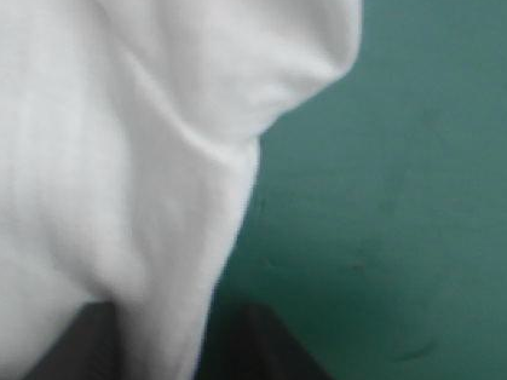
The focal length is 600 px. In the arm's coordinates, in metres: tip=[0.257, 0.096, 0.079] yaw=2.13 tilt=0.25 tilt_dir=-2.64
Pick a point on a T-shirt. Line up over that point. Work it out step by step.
T-shirt: at (3, 109)
Going straight down, the gripper lands at: (177, 346)
Error right in the image ≈ -0.033 m
Error up in the image ≈ 0.047 m
Image right, in the arm's axes = (cos(yaw), sin(yaw)) = (cos(2.13), sin(2.13)) = (-0.531, 0.848)
Image up, in the arm's axes = (-sin(yaw), cos(yaw)) = (-0.848, -0.531)
Move = error right × image right + error up × image up = -0.033 × (-0.531, 0.848) + 0.047 × (-0.848, -0.531) = (-0.022, -0.053) m
Target = tip + move = (0.257, 0.096) + (-0.022, -0.053) = (0.235, 0.043) m
Distance to move = √((-0.022)² + (-0.053)²) = 0.057 m
Lined up already (within 0.02 m)? 0.057 ≥ 0.02, so no
